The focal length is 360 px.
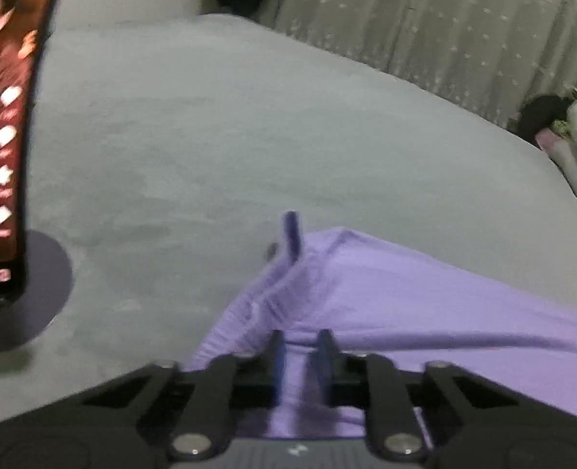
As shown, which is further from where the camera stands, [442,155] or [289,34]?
[289,34]

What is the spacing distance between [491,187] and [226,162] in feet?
1.29

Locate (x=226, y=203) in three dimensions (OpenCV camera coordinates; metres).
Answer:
(-0.043, -0.022, 0.251)

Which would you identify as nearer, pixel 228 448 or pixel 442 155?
pixel 228 448

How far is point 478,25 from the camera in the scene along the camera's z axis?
5.609 ft

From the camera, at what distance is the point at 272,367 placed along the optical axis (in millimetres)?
99

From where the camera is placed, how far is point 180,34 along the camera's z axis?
789mm

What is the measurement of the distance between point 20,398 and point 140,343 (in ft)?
0.20

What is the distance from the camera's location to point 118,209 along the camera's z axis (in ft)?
0.70

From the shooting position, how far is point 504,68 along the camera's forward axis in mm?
1774

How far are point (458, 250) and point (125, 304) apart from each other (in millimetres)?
262

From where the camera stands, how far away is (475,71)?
185.5 cm

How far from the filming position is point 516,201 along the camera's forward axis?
47.2 centimetres

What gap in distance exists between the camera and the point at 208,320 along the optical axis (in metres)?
0.17

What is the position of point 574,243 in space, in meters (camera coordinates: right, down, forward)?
(0.435, 0.009, 0.424)

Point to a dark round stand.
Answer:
(5, 304)

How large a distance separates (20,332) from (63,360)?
28 mm

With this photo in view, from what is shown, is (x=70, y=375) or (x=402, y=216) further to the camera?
(x=402, y=216)
